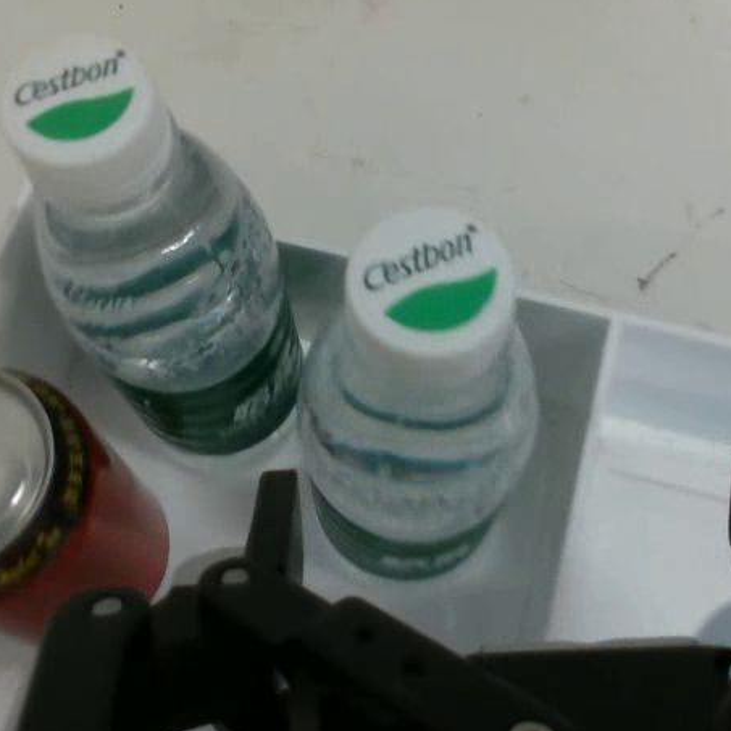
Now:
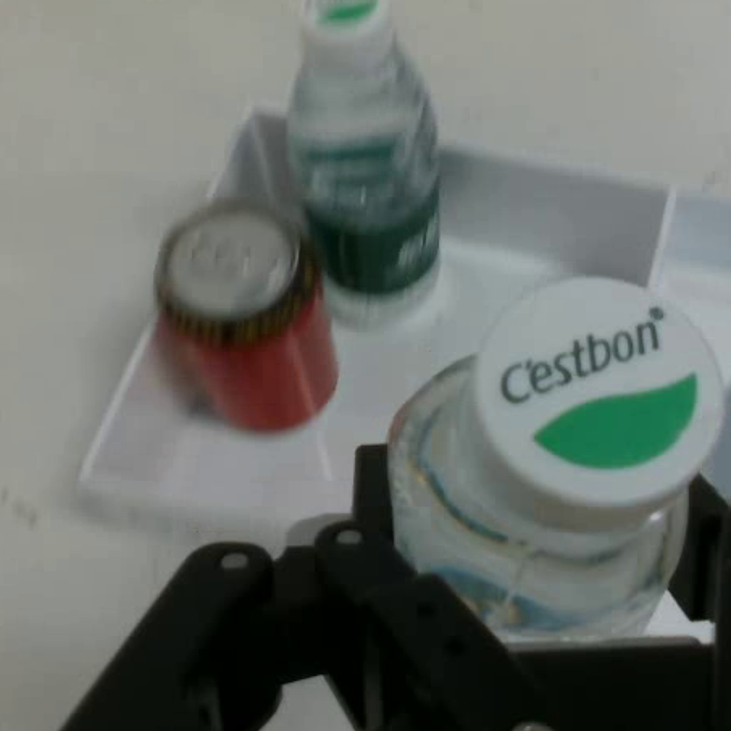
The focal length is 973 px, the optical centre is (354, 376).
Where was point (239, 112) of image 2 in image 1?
hidden
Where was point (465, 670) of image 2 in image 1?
on the gripper
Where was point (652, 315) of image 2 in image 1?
moved
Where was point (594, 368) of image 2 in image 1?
moved
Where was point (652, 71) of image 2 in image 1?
[601, 99]
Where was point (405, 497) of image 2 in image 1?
moved
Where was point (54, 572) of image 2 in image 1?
out of view
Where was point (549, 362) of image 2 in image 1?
moved
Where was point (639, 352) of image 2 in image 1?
moved
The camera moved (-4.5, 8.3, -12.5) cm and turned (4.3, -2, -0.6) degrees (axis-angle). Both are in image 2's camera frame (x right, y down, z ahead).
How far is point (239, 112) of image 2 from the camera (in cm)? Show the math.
Match in image 1: hidden, so can't triangulate
Depth by eye ~ 53.7 cm
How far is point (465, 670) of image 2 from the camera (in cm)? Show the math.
Match in image 1: it moves with the camera, so can't triangulate
Depth by eye ~ 10.1 cm
